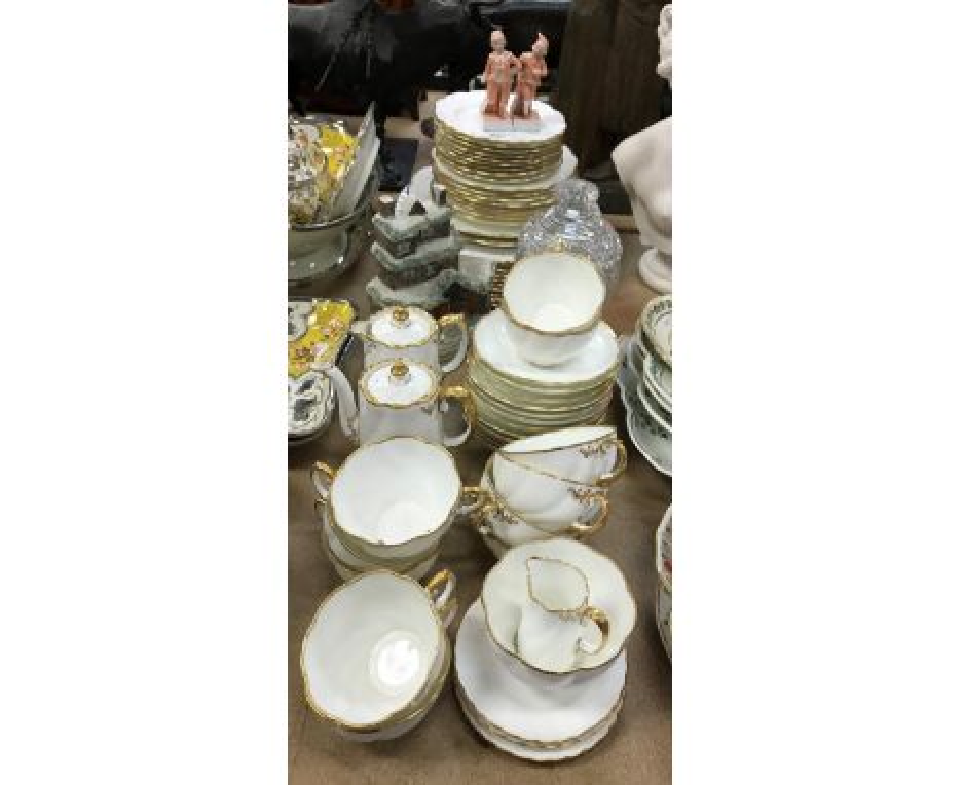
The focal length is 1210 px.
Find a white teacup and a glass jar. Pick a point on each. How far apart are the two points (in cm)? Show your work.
White teacup: pixel (393, 498), depth ≈ 92.0 cm
Glass jar: pixel (576, 231), depth ≈ 115.8 cm
Offset in the image plane ≈ 28.3 cm
Depth offset = 115.8 − 92.0 = 23.8 cm
Distance = √(offset in the image plane² + depth offset²) = √(28.3² + 23.8²) = 37.0 cm
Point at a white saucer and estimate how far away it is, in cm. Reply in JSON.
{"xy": [531, 689], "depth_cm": 82.0}
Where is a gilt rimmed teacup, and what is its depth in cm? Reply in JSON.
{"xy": [379, 652], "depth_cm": 83.6}
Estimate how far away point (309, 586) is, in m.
0.920
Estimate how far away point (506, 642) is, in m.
0.822
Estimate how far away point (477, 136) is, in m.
1.179
